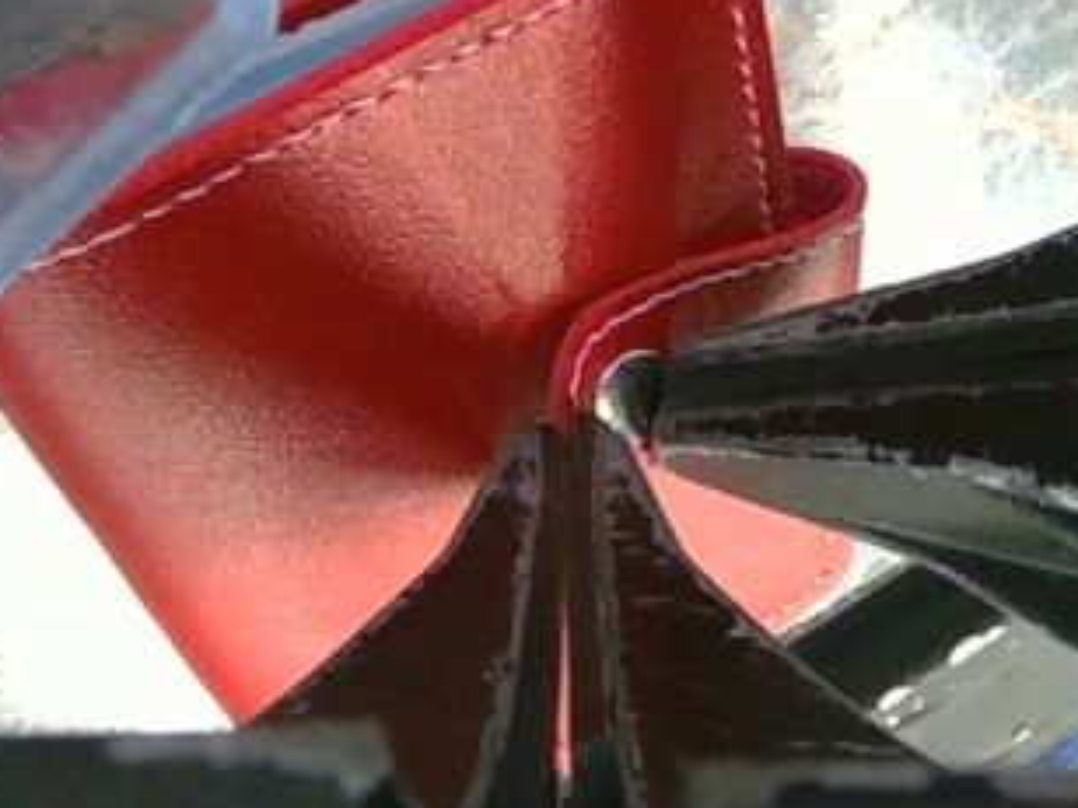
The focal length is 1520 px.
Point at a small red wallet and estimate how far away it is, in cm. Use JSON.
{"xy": [516, 197], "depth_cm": 13.5}
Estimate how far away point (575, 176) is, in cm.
13.7
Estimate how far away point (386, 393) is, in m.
0.14
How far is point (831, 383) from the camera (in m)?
0.13
